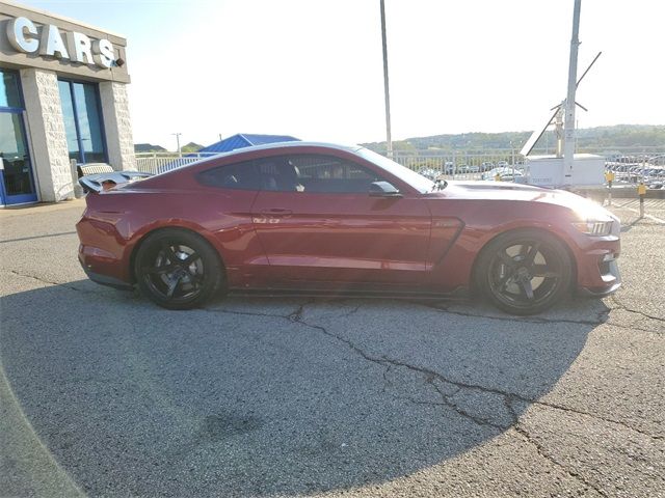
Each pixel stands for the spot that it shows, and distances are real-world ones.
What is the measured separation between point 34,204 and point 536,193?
13.5 meters

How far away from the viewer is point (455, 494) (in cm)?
201

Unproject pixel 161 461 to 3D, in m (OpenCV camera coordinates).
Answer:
(-0.81, 1.01, 2.25)

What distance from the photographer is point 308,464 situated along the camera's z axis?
86.9 inches

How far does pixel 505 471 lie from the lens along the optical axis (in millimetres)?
2129

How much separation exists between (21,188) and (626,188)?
1655cm

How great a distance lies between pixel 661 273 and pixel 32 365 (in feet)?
19.3

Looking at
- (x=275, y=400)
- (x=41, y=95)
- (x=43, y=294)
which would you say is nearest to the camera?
(x=275, y=400)

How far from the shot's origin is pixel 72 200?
1404cm

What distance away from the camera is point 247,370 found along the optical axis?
3.13 m

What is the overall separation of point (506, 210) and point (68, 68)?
14.0m

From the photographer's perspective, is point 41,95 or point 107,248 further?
point 41,95

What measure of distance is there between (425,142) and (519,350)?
51.5ft

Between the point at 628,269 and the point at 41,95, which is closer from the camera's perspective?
the point at 628,269

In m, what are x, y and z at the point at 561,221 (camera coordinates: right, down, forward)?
(1.87, -0.22, 3.86)

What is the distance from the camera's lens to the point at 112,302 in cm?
467

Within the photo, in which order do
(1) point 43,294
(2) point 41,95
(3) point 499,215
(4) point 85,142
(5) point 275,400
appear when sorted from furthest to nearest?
(4) point 85,142, (2) point 41,95, (1) point 43,294, (3) point 499,215, (5) point 275,400

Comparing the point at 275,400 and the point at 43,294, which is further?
the point at 43,294

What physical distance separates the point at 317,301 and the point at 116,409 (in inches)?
84.1

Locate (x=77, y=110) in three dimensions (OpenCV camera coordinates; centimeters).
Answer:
(-791, -430, 1468)

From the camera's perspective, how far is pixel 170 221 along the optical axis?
14.0 ft

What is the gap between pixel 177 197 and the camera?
14.1 ft

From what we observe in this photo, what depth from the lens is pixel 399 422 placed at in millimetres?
2508
